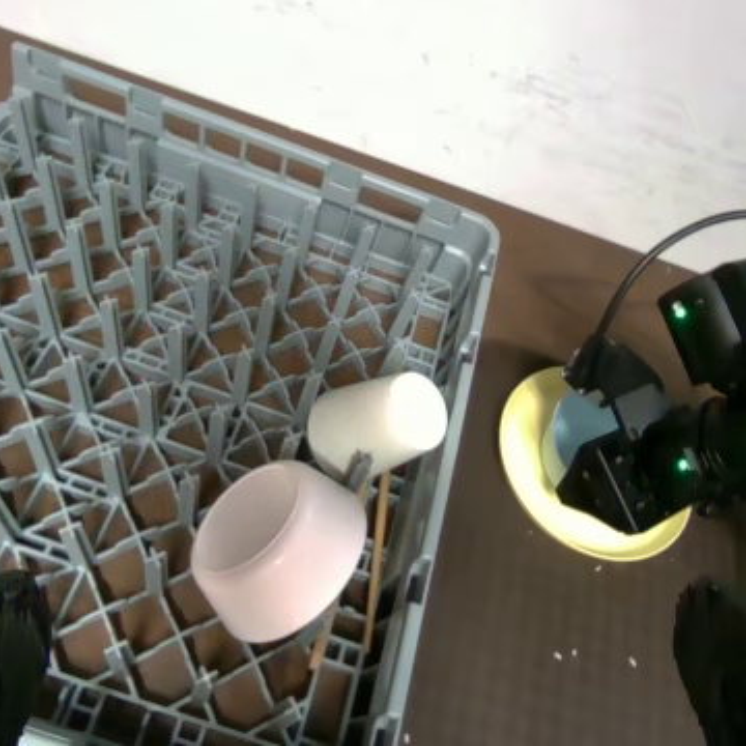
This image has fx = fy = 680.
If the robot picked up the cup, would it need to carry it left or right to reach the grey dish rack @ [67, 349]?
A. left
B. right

A

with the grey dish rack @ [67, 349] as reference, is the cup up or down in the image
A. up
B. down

B

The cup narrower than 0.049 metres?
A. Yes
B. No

B

